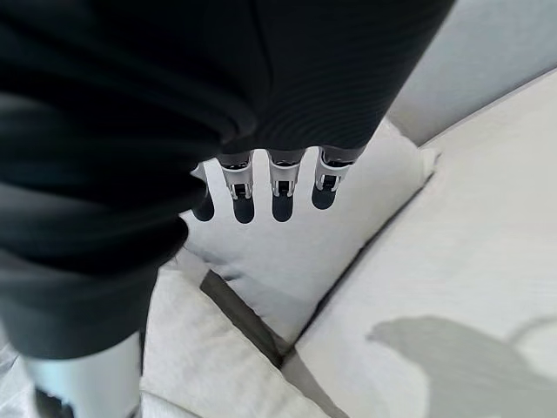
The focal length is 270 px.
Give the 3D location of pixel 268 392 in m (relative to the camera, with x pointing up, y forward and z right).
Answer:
(-0.170, 0.276, 0.003)

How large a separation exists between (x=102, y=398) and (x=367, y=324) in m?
0.35

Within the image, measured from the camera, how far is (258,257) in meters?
0.45

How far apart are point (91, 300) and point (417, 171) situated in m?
0.47

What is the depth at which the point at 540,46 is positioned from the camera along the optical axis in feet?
1.44

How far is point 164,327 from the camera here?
0.988ft

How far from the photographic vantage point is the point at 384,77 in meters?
0.07

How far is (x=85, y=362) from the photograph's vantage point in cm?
6.0

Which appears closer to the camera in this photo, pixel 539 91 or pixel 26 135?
pixel 26 135

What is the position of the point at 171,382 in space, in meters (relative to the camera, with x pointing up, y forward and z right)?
(-0.150, 0.258, -0.087)

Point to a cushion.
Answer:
[296, 252]

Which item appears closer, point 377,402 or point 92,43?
point 92,43

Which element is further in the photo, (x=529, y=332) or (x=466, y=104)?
(x=466, y=104)

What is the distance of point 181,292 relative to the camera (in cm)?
35.0

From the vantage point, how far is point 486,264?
0.29 m

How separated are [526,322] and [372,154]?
0.855 feet

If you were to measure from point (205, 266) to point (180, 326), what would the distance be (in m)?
0.18

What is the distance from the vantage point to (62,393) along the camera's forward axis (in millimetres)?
60
